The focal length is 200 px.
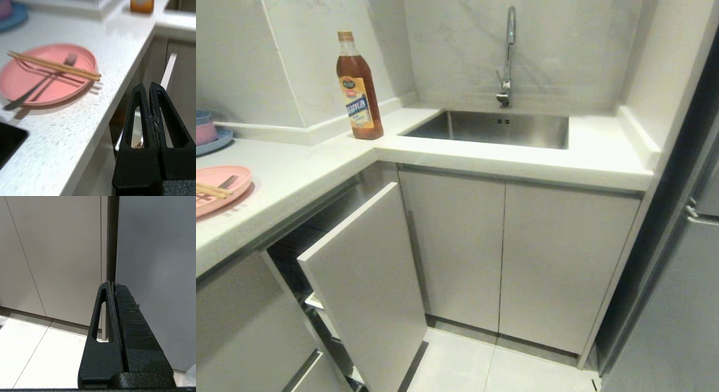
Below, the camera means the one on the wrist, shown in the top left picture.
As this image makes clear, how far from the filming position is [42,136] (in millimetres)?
314

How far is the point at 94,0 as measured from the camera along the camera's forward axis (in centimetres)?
58.9

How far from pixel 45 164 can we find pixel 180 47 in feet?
1.84

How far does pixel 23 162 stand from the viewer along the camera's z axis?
0.936 ft

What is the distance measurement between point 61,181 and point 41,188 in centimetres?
2.4

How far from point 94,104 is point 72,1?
1.366ft

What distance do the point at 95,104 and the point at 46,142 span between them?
0.10m

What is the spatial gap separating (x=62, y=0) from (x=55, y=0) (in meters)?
0.03

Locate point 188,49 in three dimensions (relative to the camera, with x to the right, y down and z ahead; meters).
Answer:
(0.305, -0.165, 0.626)

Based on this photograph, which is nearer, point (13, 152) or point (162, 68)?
point (13, 152)

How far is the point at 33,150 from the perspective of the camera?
0.974 ft

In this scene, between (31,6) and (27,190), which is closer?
(27,190)

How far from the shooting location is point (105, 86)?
1.265 feet

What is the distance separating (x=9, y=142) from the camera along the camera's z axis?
1.008 ft

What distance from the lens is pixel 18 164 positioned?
284 mm

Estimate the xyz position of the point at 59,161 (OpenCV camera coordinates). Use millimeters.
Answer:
(-52, 86, 280)

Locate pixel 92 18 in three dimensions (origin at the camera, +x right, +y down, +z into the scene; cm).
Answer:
(-1.6, -24.5, 61.9)

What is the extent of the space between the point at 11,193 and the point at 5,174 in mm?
30

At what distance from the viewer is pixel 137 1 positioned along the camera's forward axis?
23.70 inches

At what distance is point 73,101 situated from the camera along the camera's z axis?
1.192 ft

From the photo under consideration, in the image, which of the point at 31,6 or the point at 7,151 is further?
the point at 31,6
